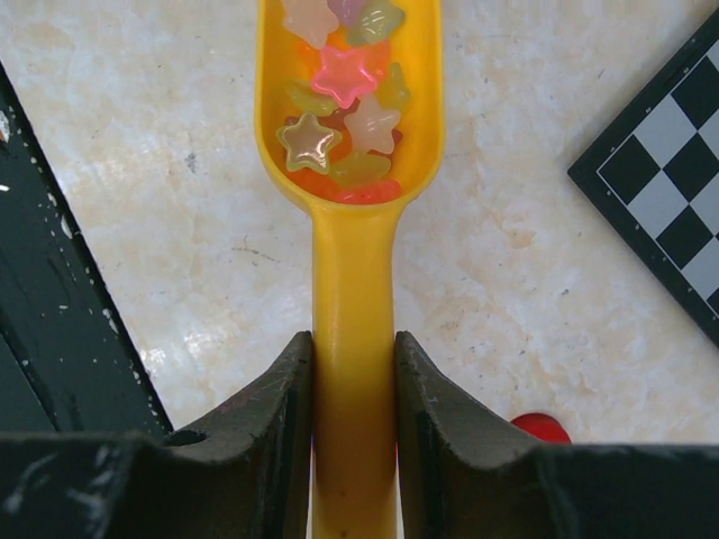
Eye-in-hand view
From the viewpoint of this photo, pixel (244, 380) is 34 centimetres away.
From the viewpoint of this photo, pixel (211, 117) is 30 centimetres away.
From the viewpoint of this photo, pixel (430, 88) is 16 centimetres away.
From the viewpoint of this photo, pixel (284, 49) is 16 centimetres away.
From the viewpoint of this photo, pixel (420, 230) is 34 centimetres away.
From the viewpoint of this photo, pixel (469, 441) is 7 centimetres away.
